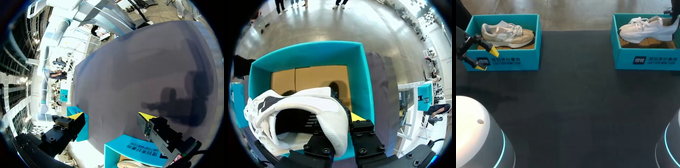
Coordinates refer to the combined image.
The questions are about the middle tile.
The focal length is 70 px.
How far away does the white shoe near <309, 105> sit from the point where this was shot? 7.2 cm
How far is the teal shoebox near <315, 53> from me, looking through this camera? 17.1 cm
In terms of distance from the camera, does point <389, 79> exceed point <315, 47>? yes
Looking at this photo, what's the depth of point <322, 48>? 15.8 cm
